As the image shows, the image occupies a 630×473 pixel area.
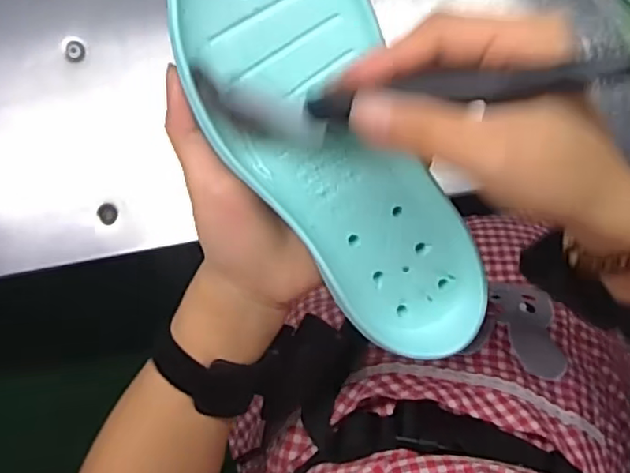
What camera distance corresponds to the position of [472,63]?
0.218m

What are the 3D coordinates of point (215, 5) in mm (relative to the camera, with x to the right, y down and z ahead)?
(-39, -93, 262)

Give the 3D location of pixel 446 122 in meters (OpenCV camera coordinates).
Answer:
(0.048, -0.040, 0.220)

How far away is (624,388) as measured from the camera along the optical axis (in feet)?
1.559

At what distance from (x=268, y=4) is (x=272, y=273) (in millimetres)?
123

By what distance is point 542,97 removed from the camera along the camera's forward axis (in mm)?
214

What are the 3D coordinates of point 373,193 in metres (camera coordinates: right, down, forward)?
(0.030, -0.020, 0.297)

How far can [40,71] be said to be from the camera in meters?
0.550

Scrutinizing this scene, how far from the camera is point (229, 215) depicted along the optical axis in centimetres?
29.2

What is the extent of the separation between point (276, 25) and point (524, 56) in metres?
0.111

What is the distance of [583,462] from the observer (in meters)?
0.383

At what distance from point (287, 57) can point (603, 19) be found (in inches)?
13.99

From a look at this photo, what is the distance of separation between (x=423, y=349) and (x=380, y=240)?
2.26 inches

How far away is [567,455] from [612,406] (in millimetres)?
98

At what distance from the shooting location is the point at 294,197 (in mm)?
289

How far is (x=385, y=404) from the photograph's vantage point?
0.408m

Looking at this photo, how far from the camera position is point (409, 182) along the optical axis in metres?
0.297

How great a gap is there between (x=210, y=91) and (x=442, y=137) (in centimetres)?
10.7
